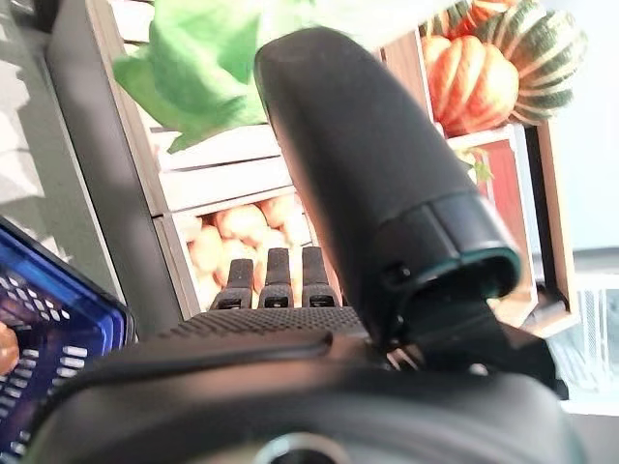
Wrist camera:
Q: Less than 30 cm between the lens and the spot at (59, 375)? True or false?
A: False.
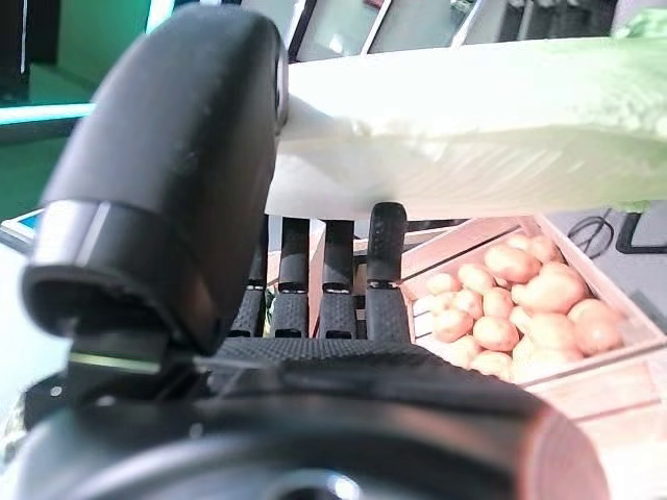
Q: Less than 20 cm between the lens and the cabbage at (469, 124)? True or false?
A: True.
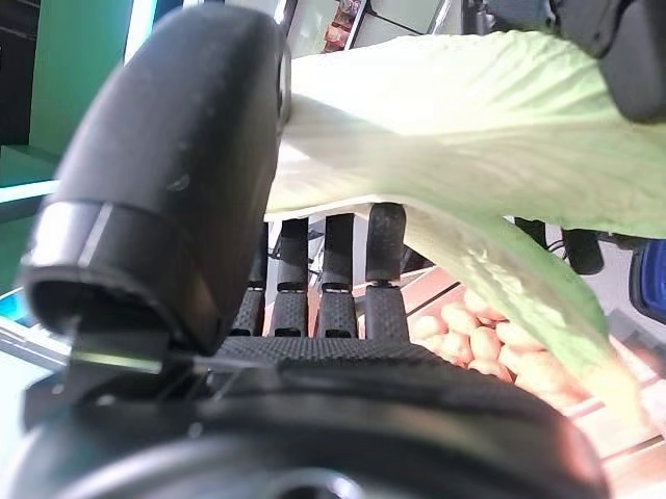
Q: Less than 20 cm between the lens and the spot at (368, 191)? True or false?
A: True.
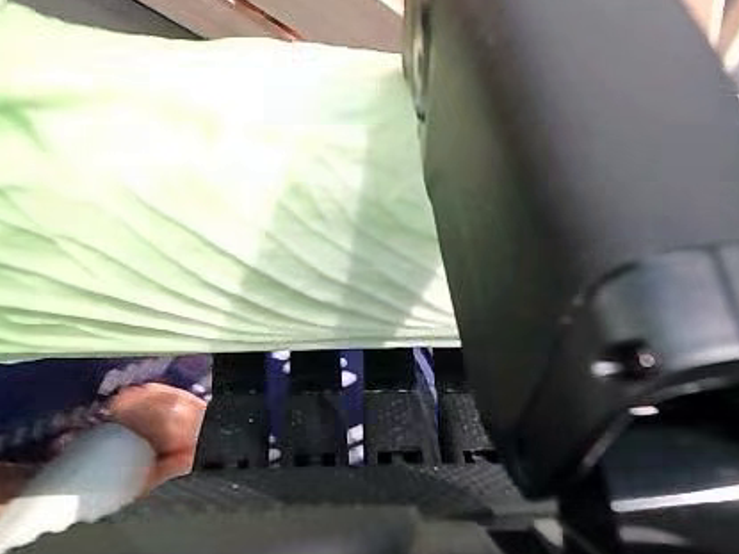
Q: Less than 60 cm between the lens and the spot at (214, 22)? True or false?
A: True.
